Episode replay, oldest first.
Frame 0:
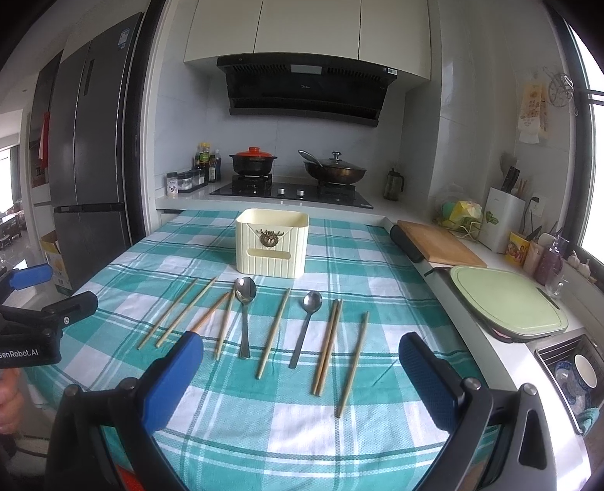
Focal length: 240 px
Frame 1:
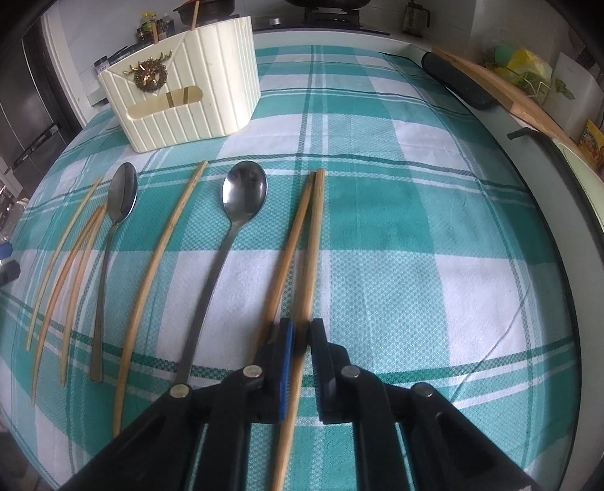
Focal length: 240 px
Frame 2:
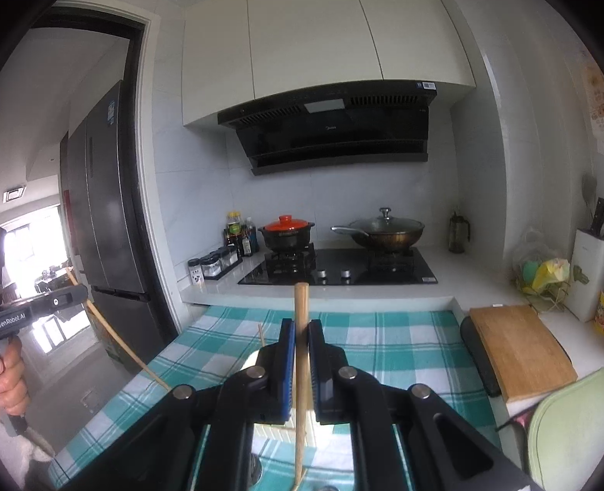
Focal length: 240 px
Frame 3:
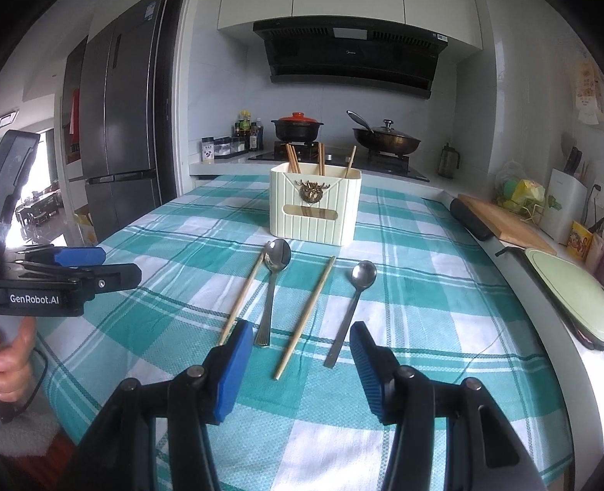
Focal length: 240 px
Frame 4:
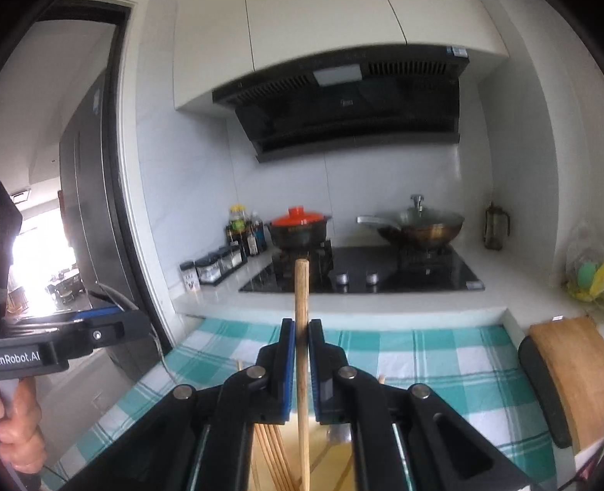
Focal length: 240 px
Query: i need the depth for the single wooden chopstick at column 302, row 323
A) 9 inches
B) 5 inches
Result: B) 5 inches
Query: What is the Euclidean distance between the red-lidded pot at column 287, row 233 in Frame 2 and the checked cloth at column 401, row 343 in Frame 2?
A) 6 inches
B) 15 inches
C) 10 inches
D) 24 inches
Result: D) 24 inches
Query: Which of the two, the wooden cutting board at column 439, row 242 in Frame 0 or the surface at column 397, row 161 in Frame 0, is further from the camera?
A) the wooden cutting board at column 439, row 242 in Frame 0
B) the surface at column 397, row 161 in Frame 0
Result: B) the surface at column 397, row 161 in Frame 0
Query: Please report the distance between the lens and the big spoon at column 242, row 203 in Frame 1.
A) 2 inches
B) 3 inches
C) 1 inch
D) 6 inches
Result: D) 6 inches
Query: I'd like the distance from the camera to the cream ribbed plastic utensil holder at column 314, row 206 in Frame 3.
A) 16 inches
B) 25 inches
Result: A) 16 inches
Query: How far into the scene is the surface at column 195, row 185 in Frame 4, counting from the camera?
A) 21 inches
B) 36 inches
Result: B) 36 inches
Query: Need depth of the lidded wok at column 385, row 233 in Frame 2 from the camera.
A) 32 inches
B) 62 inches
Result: A) 32 inches
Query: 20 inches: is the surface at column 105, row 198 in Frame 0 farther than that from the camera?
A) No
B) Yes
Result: B) Yes
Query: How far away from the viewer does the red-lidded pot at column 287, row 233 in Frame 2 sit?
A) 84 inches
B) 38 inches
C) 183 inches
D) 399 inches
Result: B) 38 inches
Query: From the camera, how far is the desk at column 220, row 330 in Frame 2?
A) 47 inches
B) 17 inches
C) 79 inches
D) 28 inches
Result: D) 28 inches
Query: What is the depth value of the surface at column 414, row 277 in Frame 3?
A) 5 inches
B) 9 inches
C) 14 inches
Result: C) 14 inches
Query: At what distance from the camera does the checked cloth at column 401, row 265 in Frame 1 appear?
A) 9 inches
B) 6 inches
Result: B) 6 inches
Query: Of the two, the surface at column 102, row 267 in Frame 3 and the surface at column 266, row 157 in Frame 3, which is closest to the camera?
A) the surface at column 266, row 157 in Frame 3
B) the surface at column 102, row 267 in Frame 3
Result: B) the surface at column 102, row 267 in Frame 3
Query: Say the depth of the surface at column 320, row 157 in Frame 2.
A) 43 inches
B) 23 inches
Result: A) 43 inches
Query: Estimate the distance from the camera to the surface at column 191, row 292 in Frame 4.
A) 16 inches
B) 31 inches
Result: B) 31 inches
